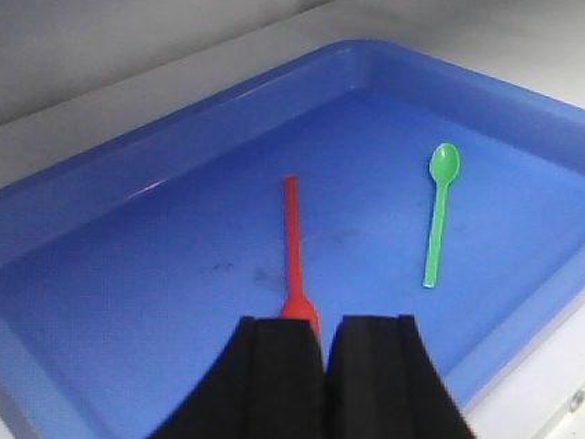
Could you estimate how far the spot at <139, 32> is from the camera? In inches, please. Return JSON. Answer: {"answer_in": 21.7}
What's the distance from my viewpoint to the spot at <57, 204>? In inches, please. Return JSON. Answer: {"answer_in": 15.1}
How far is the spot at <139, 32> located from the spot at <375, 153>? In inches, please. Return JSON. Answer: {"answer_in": 9.5}
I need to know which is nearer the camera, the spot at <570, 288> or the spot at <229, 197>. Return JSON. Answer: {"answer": "spot at <570, 288>"}
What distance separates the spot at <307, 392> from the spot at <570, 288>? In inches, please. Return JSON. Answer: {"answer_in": 8.4}
